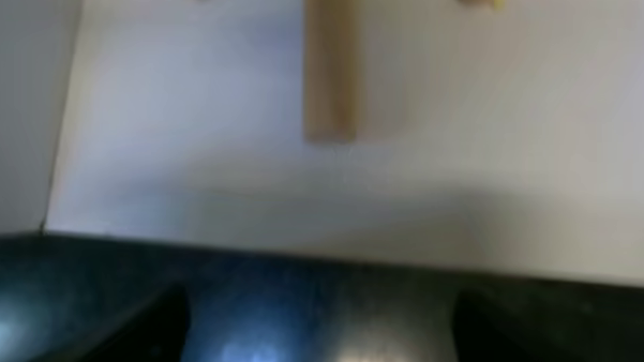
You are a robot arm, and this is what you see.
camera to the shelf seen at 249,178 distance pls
10.8 centimeters
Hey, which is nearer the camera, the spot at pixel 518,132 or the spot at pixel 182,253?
the spot at pixel 518,132
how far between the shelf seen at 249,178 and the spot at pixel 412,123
5.3 centimeters
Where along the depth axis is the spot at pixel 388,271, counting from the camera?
19.1 centimeters
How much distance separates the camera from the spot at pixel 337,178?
10.7 centimeters
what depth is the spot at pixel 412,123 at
10.8 centimeters
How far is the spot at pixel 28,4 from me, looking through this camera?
9.7 centimeters
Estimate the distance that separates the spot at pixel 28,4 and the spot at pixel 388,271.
18.0 centimeters
